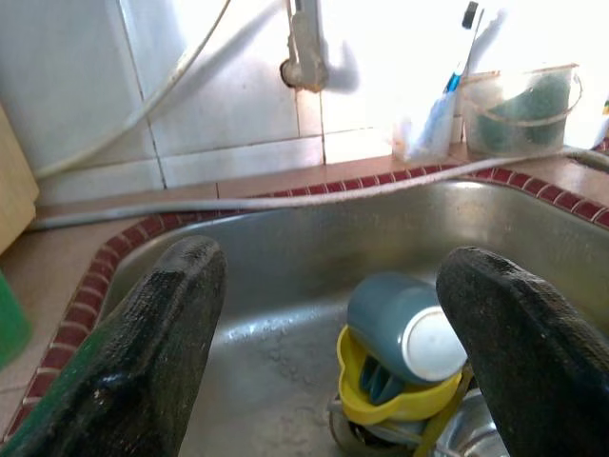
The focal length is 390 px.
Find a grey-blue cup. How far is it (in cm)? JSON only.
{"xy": [396, 319], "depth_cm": 28.0}
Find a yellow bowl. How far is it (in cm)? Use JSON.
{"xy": [420, 404], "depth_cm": 29.0}
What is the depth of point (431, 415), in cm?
29.9
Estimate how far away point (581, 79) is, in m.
0.409
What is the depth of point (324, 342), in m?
0.401
